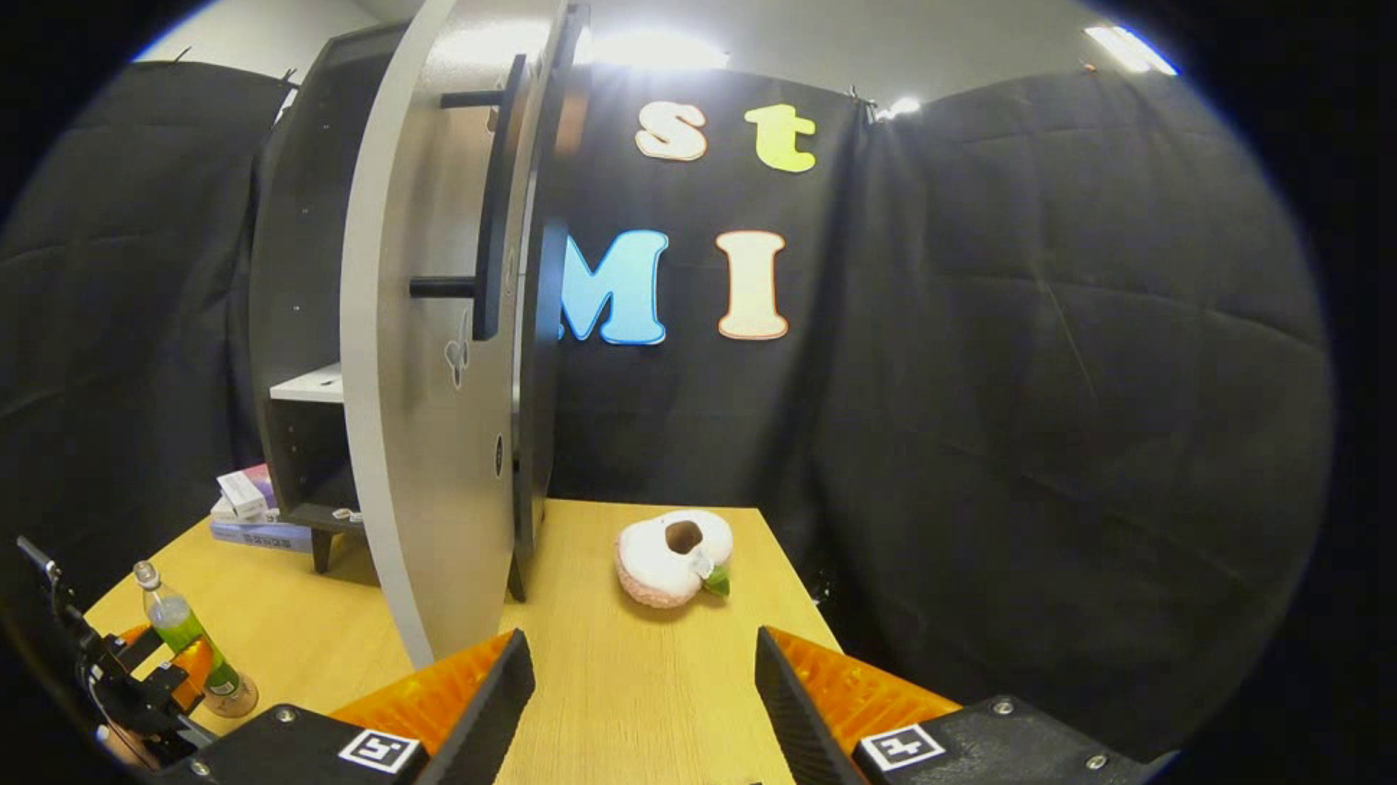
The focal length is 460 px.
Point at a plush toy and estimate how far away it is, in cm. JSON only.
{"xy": [676, 545], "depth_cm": 59.6}
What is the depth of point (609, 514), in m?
0.796
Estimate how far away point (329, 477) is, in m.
0.452
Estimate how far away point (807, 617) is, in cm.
56.3
